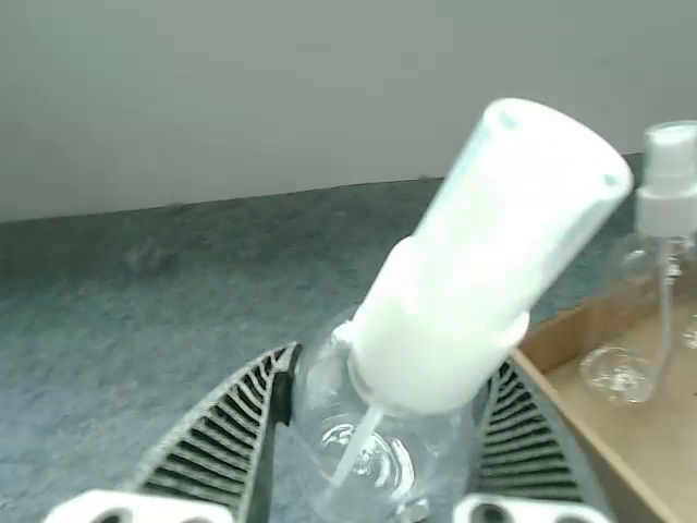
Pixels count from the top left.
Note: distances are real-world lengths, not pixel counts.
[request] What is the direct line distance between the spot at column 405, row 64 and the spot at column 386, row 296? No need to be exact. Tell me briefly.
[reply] About 34 centimetres, straight-line.
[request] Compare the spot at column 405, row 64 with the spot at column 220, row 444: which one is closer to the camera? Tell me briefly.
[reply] the spot at column 220, row 444
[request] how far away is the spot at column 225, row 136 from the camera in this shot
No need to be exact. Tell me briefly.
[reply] Looks like 45 centimetres.
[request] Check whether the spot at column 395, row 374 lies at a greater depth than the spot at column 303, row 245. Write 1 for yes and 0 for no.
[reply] 0
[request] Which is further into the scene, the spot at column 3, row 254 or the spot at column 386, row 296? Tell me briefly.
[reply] The spot at column 3, row 254 is more distant.
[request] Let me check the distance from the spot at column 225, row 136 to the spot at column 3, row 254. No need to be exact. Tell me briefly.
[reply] Best guess: 26 centimetres.
